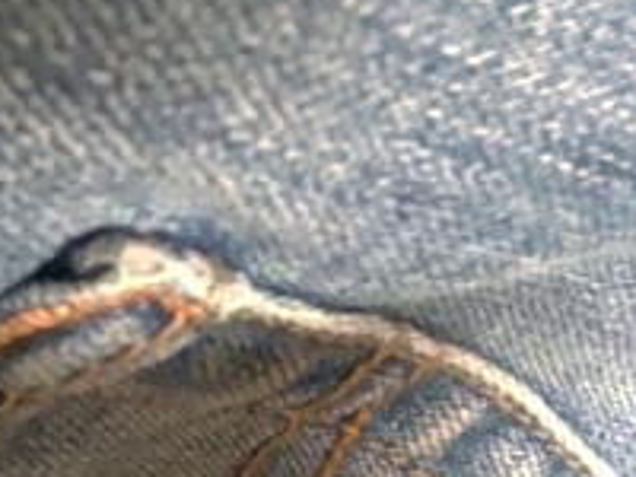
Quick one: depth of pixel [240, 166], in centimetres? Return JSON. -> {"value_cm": 6.7}
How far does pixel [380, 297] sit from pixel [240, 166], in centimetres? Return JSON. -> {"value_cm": 1.8}
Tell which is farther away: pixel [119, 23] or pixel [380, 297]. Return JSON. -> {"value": "pixel [380, 297]"}
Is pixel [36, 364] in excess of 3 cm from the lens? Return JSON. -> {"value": true}
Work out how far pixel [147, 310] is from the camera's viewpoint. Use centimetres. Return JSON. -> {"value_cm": 6.8}
